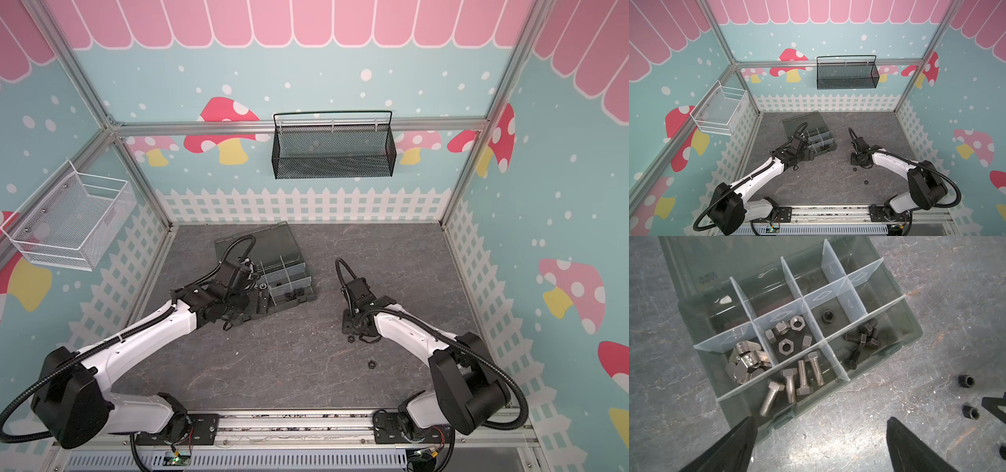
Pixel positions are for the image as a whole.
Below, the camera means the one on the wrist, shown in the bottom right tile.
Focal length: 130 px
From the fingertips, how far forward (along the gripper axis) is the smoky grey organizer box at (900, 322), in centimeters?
17
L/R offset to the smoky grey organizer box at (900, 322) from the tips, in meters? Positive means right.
+0.14
